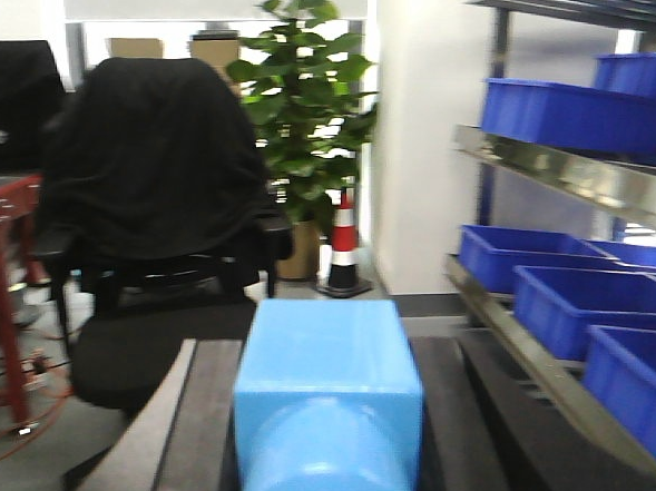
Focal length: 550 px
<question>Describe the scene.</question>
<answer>A gripper holds a light blue block in the foreground of an indoor workspace. Behind it are a black office chair draped with dark cloth, a leafy potted plant and a red and white traffic cone. Shelves on the right hold blue plastic bins.</answer>
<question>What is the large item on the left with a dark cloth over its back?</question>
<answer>It is a black office chair.</answer>
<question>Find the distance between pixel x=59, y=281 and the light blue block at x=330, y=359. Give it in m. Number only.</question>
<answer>1.43</answer>
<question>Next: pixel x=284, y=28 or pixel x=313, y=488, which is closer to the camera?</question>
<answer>pixel x=313, y=488</answer>
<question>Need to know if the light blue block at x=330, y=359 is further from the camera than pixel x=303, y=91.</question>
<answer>no</answer>
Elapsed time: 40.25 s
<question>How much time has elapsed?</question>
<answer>40.25 seconds have elapsed.</answer>
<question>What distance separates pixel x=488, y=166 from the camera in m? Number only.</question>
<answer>2.15</answer>
